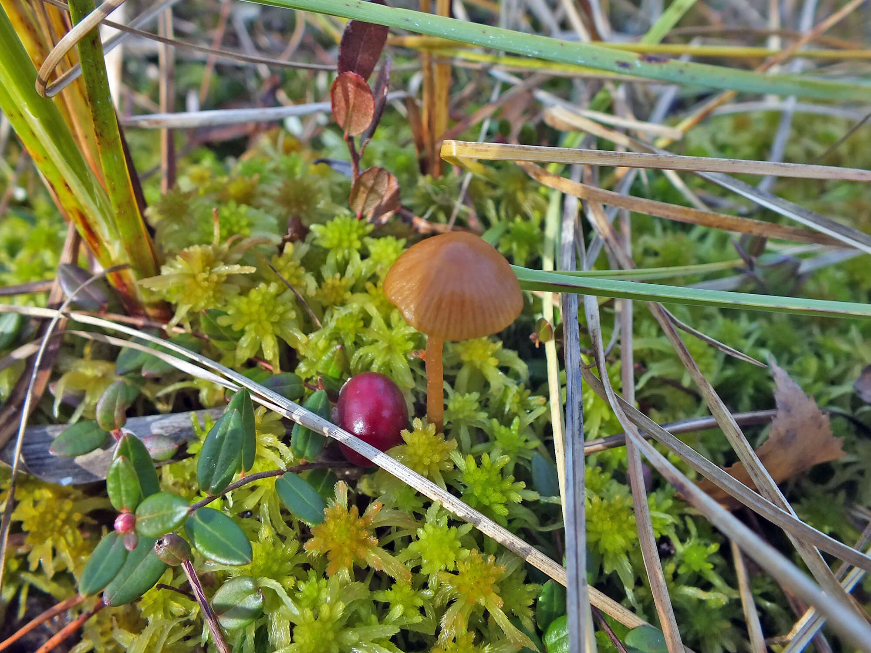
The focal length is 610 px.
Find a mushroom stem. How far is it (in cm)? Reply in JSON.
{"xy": [434, 382], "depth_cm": 9.1}
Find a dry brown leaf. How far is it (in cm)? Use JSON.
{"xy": [787, 439], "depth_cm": 10.0}
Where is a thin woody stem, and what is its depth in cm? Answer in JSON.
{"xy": [266, 475], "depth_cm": 8.7}
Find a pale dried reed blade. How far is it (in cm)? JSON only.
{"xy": [677, 210], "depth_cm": 11.1}
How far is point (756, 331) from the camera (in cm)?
12.0
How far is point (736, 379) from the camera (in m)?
0.11
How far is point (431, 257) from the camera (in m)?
0.08
